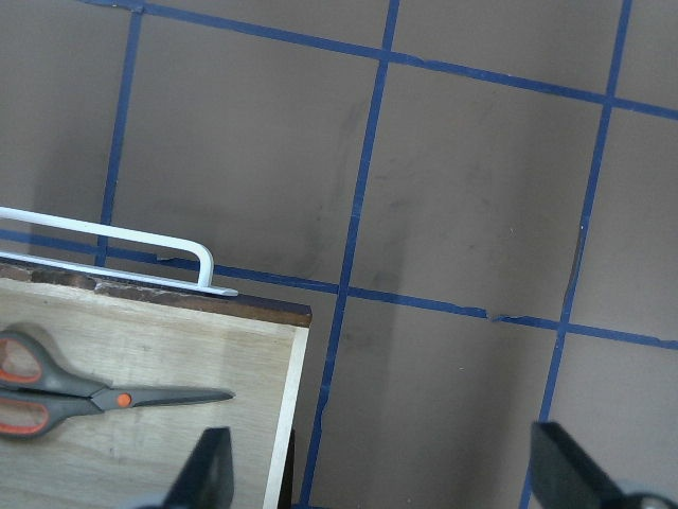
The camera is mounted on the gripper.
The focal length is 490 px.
Please say if the scissors is on the left or right of the tool.
=> Left
